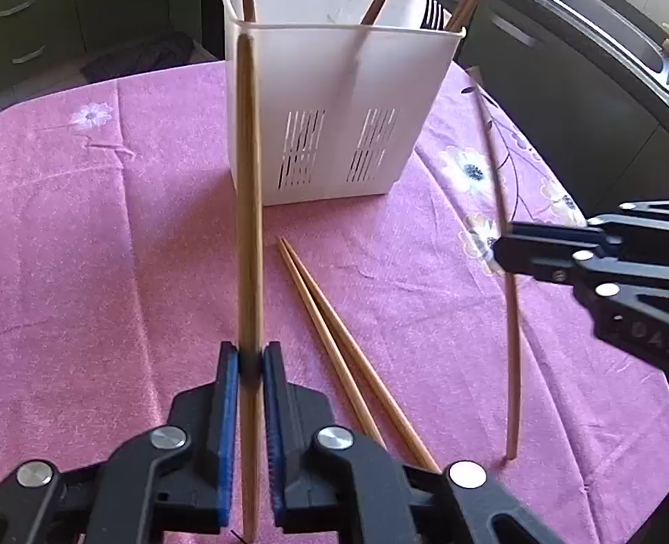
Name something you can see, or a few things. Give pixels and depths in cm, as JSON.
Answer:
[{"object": "holder", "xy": [338, 102], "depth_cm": 24.8}]

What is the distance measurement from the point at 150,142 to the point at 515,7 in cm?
68.3

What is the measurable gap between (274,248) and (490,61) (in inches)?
26.97

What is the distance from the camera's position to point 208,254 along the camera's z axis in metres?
0.29

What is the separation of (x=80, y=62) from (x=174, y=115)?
1.54 metres

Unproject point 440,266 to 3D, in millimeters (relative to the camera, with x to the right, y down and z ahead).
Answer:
(84, -4, 330)

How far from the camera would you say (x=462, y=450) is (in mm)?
258

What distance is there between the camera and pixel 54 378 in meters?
0.22

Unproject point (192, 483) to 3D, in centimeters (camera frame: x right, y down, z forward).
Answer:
(-2.5, 4.1, 7.1)

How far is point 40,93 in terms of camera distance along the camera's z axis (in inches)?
51.54

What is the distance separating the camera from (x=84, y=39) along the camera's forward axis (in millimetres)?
1308

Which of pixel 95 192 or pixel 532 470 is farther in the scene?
pixel 95 192

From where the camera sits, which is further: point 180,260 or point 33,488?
point 180,260

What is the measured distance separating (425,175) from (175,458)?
35.0 cm

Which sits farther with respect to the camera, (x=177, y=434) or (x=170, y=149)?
(x=170, y=149)

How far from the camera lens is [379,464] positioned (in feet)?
0.25

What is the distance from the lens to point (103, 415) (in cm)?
21.9

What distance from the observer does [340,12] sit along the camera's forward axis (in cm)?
24.7
